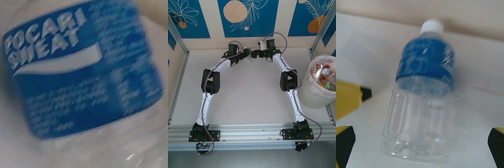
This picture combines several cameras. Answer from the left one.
Prompt: What's the 3D distance the point at (39, 113) to the point at (108, 90)? In inches, please.
Response: 1.2 inches.

Prompt: Tell me the distance between the camera and the point at (23, 85). In inches, please.
Response: 5.1 inches.

Prompt: Estimate depth: the point at (117, 19). In inches, please.
Response: 4.9 inches.

